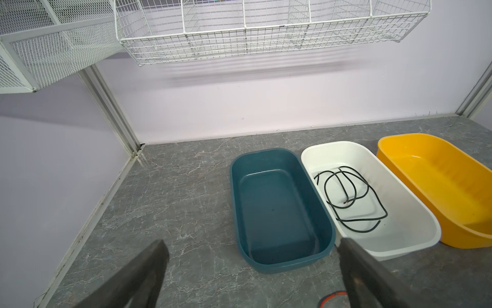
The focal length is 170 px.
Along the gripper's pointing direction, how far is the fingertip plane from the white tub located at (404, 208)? 7.2 inches
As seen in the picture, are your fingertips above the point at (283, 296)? yes
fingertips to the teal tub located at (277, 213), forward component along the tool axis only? 8.6 inches
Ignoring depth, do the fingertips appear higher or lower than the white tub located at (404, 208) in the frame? lower
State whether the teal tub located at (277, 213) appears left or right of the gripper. right
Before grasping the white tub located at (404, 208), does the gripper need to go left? no
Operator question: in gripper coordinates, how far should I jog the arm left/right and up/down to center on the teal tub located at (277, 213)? right: 2.5 inches, then down: 7.6 inches
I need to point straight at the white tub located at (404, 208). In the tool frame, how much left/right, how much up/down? right: 11.8 inches, then down: 5.9 inches
